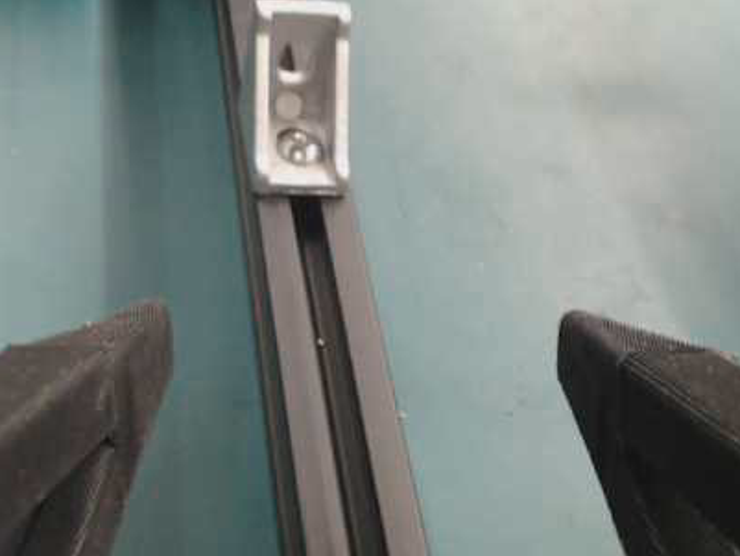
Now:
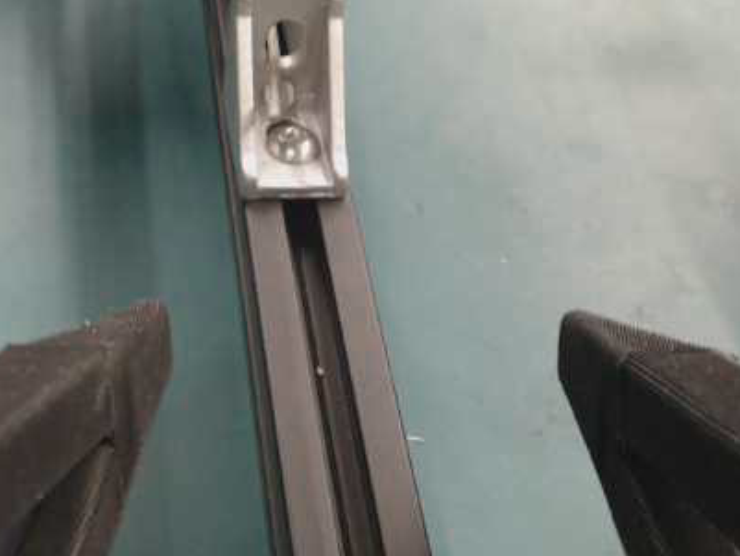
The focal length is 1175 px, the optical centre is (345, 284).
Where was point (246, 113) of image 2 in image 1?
[261, 119]
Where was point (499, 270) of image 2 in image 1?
[477, 273]
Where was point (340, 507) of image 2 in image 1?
[339, 453]
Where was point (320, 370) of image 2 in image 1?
[321, 341]
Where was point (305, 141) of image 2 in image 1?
[311, 146]
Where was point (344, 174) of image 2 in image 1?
[345, 175]
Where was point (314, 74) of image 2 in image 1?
[320, 89]
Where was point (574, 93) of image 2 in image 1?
[548, 122]
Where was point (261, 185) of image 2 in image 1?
[272, 182]
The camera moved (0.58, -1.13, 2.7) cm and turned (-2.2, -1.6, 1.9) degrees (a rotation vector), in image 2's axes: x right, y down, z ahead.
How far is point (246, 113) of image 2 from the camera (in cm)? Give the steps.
Match in image 1: (261, 119)
Lens distortion: small
Corrected for the turn = (261, 119) rotated by (2.2, 1.6, -1.9) degrees = (287, 75)
Disparity in x = 287 - 246 = 41 px
Pixels from centre = 287 - 345 = -58 px
Depth = (focal length × move right - pixels from centre × move ahead) / disparity = (1175 × 0.58 - (-58) × 2.7) / 41 = (681.5 - (-156.6)) / 41 = 838.1 / 41 = 20.4 cm
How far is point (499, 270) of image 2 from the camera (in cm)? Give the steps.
Match in image 1: (477, 273)
Lens distortion: small
Corrected for the turn = (477, 273) rotated by (2.2, 1.6, -1.9) degrees = (509, 223)
Disparity in y = 223 - 270 = -47 px
Pixels from centre = 223 - 284 = -61 px
Depth = (focal length × move down - pixels from centre × move ahead) / disparity = (1175 × (-1.13) - (-61) × 2.7) / (-47) = (-1327.75 - (-164.7)) / (-47) = -1163.05 / (-47) = 24.7 cm
